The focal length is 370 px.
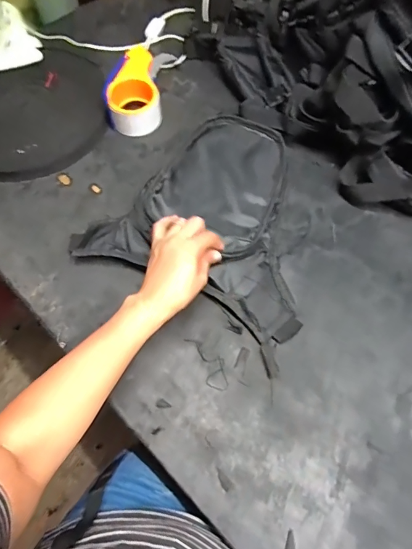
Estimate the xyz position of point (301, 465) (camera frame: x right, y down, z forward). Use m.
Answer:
(0.099, 0.199, 0.388)

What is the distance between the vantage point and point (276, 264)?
1.611 ft

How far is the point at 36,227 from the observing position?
0.55 meters

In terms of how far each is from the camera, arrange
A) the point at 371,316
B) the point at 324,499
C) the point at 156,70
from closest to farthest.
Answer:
the point at 324,499
the point at 371,316
the point at 156,70

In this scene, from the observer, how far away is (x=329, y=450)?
0.39 m

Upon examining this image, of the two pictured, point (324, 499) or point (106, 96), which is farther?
point (106, 96)

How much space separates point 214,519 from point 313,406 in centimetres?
15.2

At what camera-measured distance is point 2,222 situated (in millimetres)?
546

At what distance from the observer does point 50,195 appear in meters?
0.57

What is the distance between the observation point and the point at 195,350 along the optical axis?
447 millimetres

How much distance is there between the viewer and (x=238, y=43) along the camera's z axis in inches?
25.87

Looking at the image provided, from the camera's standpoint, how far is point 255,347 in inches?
17.53

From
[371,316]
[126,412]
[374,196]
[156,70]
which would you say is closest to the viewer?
[126,412]

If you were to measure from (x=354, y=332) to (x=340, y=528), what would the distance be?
0.674ft

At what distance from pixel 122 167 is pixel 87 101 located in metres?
0.13

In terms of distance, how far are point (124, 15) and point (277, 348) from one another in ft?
2.50

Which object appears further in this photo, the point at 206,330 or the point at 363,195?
the point at 363,195

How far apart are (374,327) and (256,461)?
21.2 cm

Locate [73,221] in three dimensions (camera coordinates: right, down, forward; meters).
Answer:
(-0.194, -0.077, 0.547)

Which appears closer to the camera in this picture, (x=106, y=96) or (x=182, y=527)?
(x=182, y=527)

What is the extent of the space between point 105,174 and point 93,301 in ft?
0.72

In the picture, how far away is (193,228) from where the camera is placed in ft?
1.43

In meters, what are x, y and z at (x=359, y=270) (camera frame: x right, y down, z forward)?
(0.203, -0.005, 0.492)
